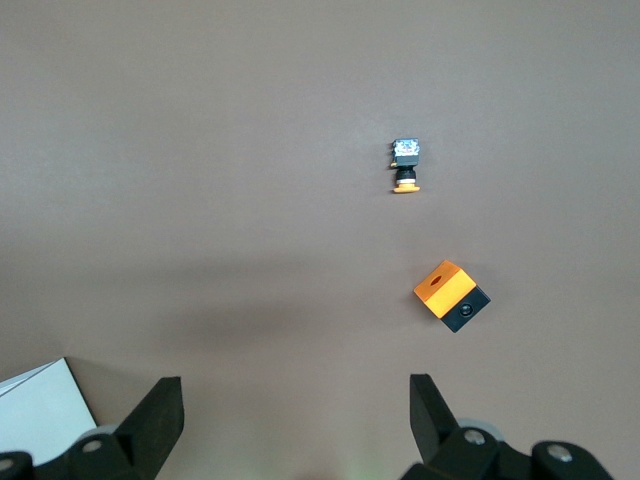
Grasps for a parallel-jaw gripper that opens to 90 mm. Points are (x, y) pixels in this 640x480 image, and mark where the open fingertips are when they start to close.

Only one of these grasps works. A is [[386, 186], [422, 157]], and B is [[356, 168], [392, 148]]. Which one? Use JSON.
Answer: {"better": "A", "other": "finger_hits_object"}

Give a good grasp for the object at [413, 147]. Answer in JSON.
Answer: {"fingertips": [[385, 167], [422, 165]]}

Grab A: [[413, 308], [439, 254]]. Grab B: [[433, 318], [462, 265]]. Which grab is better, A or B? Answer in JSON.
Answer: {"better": "B", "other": "slips"}

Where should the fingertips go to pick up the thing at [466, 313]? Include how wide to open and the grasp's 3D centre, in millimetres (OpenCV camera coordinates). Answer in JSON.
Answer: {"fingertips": [[429, 316], [474, 274]], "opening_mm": 90, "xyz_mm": [192, 81, 575]}

